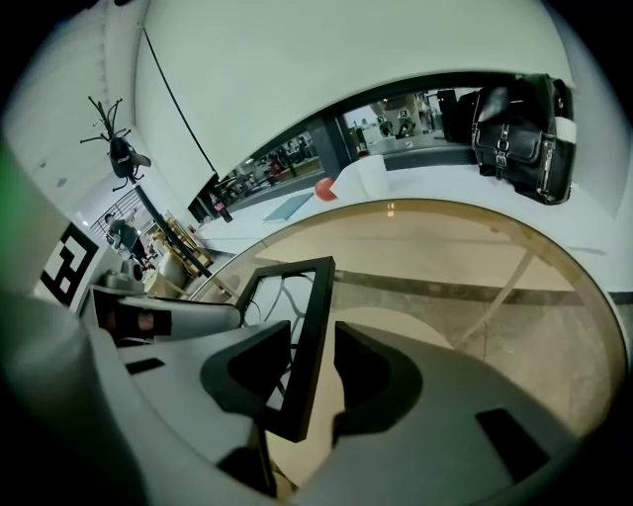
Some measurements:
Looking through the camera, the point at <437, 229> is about 0.18m away.
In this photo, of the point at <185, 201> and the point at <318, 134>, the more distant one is the point at <185, 201>.
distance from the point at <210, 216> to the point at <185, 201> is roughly 0.52m
